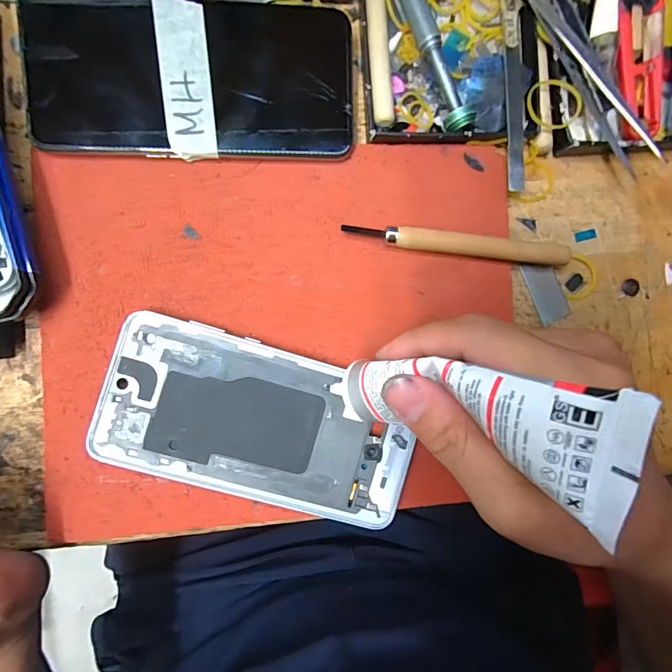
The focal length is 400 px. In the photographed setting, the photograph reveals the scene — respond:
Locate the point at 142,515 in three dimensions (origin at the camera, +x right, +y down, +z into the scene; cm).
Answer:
(-10.0, 9.3, 21.0)

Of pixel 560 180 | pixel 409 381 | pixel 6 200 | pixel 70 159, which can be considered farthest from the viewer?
pixel 560 180

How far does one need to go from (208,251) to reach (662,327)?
27.5 cm

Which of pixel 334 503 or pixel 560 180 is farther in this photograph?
pixel 560 180

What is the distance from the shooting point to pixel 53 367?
206 millimetres

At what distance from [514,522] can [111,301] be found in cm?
20.9

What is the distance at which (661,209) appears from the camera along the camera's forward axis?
0.24m

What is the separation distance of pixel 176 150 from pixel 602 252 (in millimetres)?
250

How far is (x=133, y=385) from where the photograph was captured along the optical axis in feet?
0.67

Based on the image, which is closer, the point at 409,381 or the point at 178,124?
the point at 409,381

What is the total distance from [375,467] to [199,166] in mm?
186

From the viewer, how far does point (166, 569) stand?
37.5cm

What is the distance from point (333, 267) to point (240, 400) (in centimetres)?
8.7

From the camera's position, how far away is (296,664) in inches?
10.39

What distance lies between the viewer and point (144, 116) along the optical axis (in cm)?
19.8

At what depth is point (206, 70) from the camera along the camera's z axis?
0.655ft

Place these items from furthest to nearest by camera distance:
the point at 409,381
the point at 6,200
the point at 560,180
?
1. the point at 560,180
2. the point at 6,200
3. the point at 409,381

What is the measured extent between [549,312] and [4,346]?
0.968ft

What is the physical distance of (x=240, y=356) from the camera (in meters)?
0.21

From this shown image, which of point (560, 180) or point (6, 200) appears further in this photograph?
point (560, 180)

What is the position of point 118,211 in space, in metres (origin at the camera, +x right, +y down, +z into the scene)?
(-0.113, -0.065, 0.208)

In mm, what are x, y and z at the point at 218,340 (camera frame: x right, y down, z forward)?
(-61, 2, 207)

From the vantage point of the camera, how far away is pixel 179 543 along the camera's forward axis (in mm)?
380
